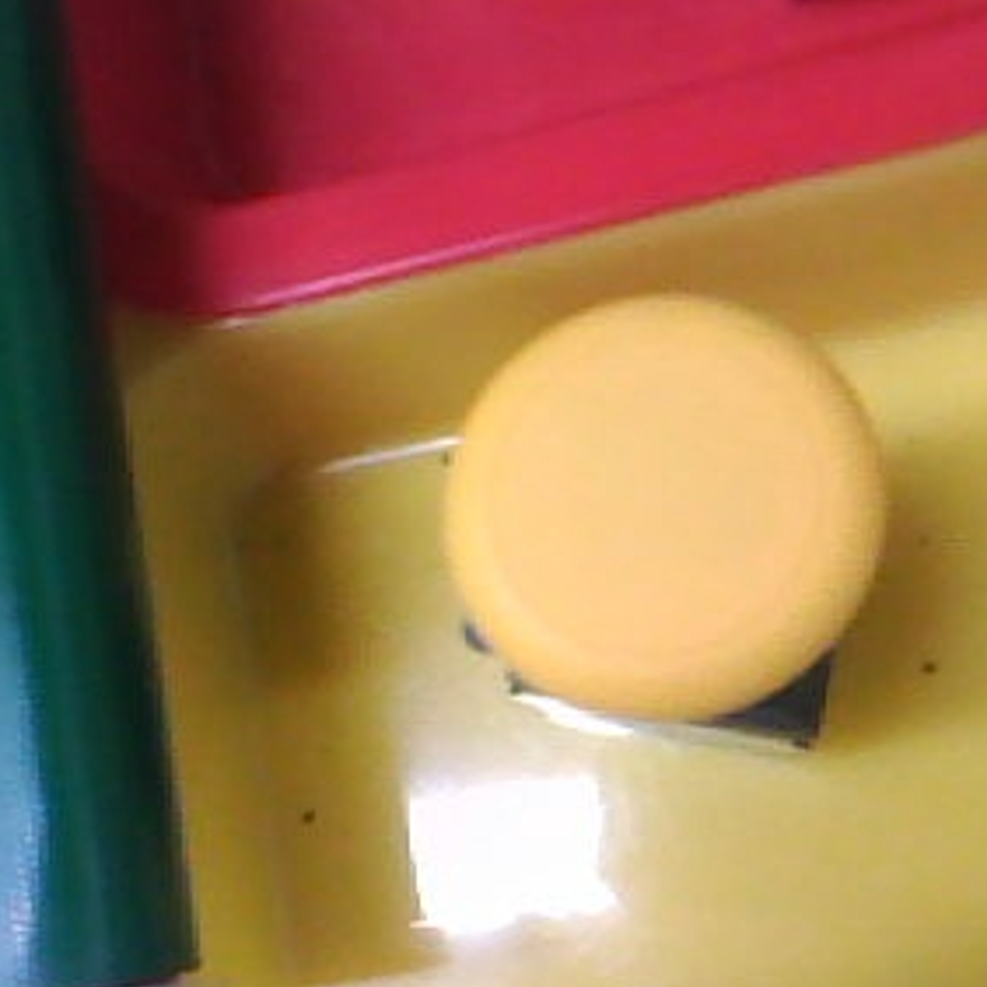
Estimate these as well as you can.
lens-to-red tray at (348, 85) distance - 24.6 cm
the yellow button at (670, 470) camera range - 15.3 cm
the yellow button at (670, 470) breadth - 3.8 cm
